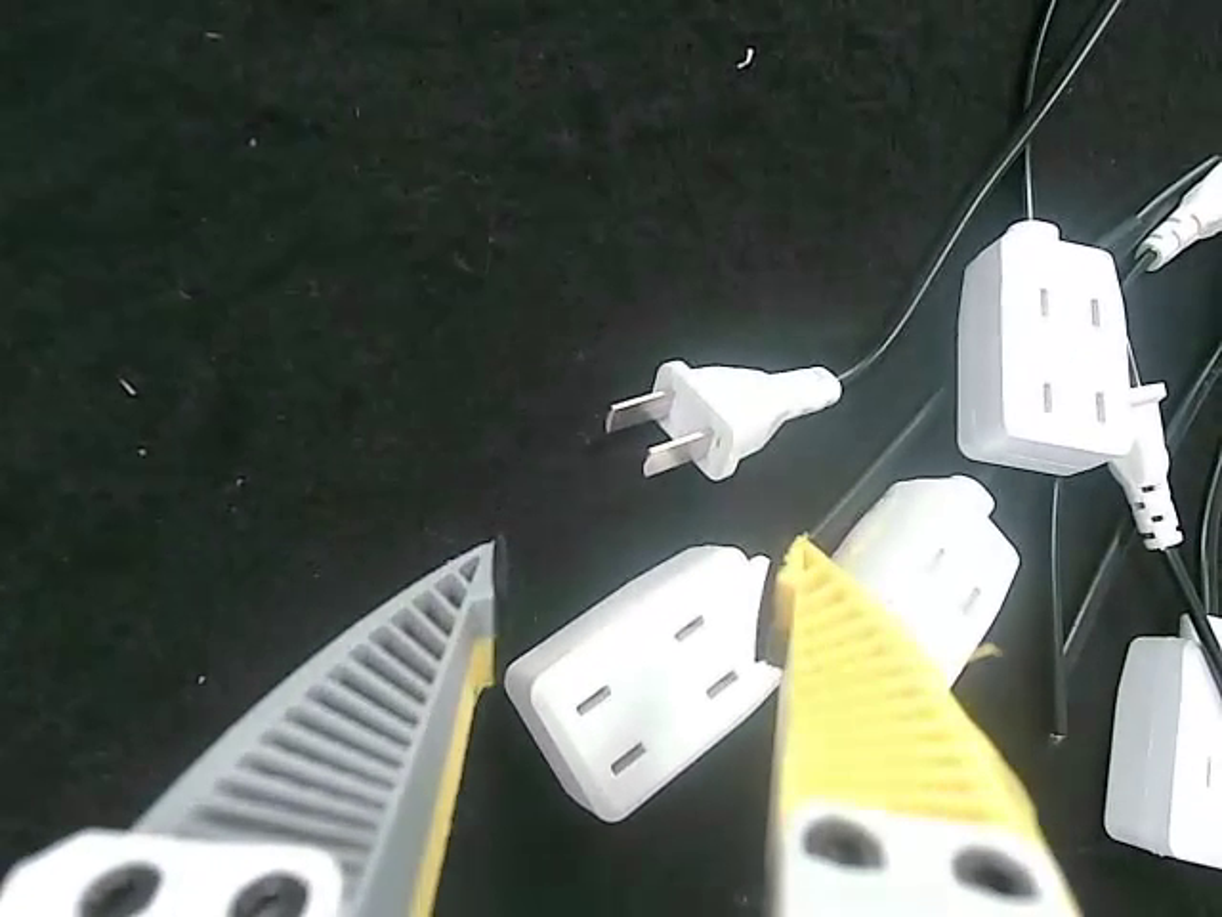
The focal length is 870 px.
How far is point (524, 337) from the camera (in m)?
0.161
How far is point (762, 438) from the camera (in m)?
0.162
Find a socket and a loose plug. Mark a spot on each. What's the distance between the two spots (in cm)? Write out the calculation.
Socket: at (640, 698), depth ≈ 14.4 cm
Loose plug: at (726, 419), depth ≈ 15.5 cm
Difference across the image ≈ 4.9 cm
Depth difference = 15.5 - 14.4 = 1.1 cm
Total distance = √(difference across the image² + depth difference²) = √(4.9² + 1.1²) = 5.0 cm
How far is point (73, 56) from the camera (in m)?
0.140
